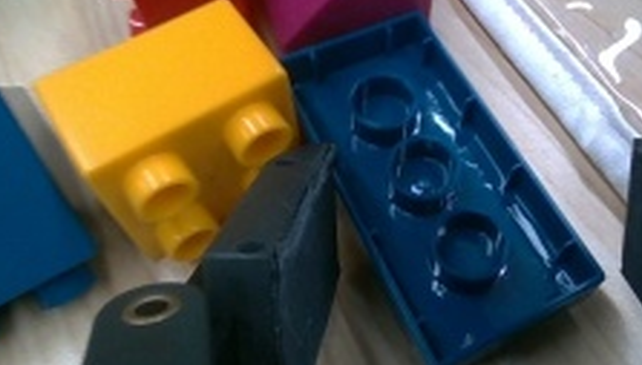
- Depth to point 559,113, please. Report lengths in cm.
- Close to 12.2 cm.
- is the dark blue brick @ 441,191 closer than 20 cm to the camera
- Yep
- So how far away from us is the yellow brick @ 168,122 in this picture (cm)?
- 9.3 cm.
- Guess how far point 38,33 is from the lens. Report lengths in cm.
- The depth is 14.6 cm.
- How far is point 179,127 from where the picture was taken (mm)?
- Its depth is about 93 mm.
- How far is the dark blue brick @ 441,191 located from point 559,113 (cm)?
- Close to 3.6 cm.
